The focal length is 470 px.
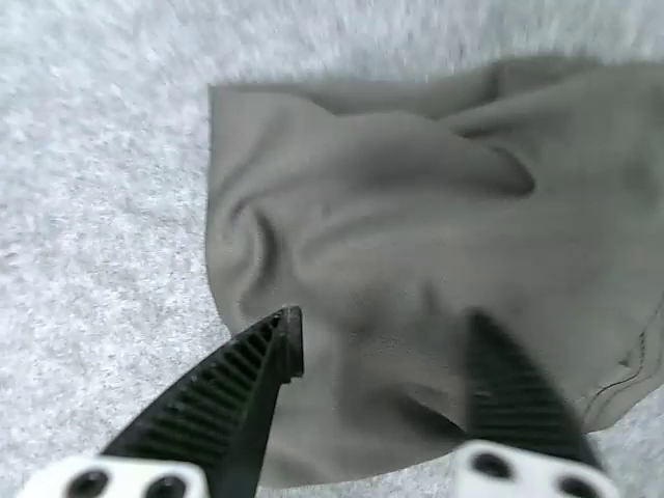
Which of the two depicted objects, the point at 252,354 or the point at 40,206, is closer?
the point at 252,354

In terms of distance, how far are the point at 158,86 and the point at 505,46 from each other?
0.437 ft

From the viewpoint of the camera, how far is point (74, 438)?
22.0 cm

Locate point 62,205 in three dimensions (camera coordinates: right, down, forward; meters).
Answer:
(-0.102, -0.015, 0.190)

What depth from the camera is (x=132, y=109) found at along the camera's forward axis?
17.9 centimetres

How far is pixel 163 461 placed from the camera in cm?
7.9

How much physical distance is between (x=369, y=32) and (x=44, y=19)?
11.8 centimetres

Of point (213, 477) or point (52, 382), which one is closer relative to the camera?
point (213, 477)

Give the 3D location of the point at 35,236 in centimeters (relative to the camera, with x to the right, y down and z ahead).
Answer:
(-11.6, -0.3, 19.5)

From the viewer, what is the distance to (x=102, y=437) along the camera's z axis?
0.220 m

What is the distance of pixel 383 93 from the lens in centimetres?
18.1

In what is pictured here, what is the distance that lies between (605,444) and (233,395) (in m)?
0.217

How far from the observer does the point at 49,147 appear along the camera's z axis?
0.599ft

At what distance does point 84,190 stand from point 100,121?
1.10 inches

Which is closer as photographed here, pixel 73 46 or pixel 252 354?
pixel 252 354

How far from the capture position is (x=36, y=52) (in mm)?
173

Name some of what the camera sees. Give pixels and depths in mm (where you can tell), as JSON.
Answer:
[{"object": "crumpled olive shirt", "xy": [415, 208]}, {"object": "grey desk", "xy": [94, 156], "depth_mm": 184}]

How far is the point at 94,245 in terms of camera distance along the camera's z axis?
0.195m
